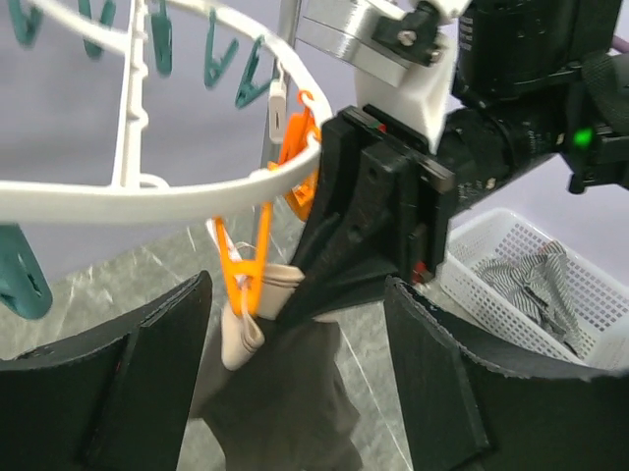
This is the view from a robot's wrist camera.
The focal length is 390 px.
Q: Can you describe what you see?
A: A black robot gripper is at a white hanging rack with green and orange clips, where a dark grey cloth item with a pale edge hangs, and a white basket with some fabric inside sits behind.
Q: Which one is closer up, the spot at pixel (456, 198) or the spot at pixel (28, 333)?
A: spot at pixel (456, 198)
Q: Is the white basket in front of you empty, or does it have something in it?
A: It has some grey fabric in it.
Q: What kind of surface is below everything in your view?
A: A grey tiled floor
